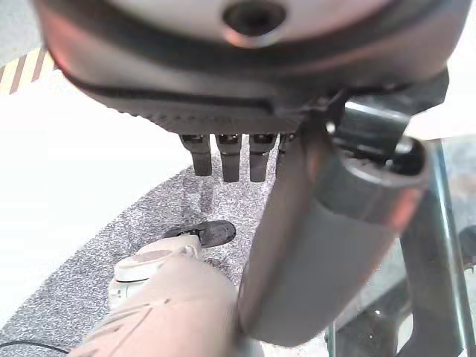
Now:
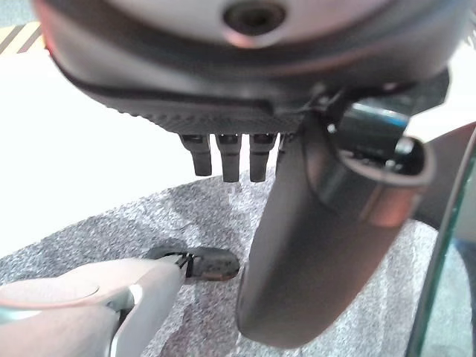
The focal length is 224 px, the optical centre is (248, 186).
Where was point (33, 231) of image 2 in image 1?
[65, 249]
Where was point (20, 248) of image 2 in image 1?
[60, 264]
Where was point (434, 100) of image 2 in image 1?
on the gripper
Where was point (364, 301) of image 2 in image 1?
hidden
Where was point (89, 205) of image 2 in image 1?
[102, 216]
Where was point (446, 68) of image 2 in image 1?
on the gripper
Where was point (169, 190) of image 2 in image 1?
[162, 185]
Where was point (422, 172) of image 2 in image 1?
on the gripper
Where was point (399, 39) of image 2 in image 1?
on the gripper
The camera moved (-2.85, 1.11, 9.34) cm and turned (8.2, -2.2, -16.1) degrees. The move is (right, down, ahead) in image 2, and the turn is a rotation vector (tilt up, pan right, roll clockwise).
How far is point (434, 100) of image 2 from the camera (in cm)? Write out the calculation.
In image 1: it moves with the camera, so can't triangulate
Estimated depth ≈ 5.5 cm
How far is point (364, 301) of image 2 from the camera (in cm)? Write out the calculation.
In image 1: hidden, so can't triangulate
Estimated depth ≈ 54.2 cm
